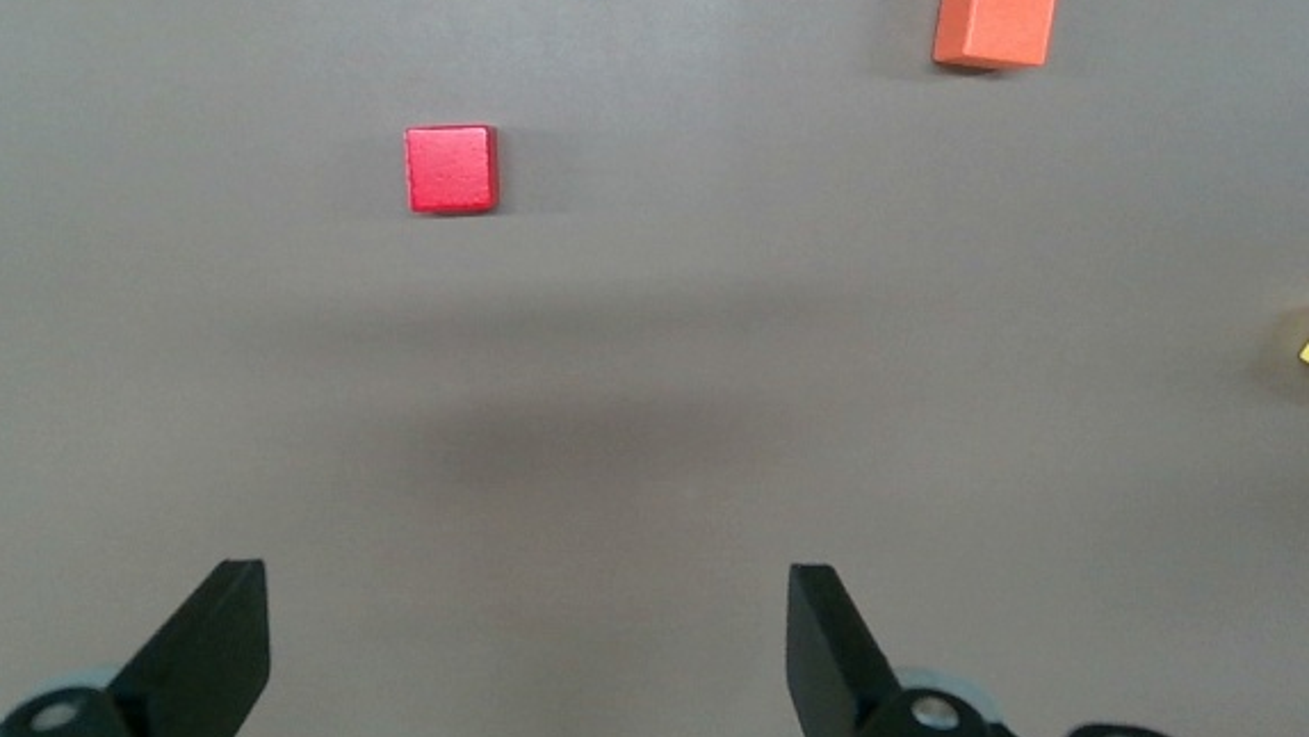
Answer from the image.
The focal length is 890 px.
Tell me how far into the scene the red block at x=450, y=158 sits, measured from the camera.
51.6 centimeters from the camera.

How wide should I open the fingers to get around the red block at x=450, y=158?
My estimate is 5.2 centimeters.

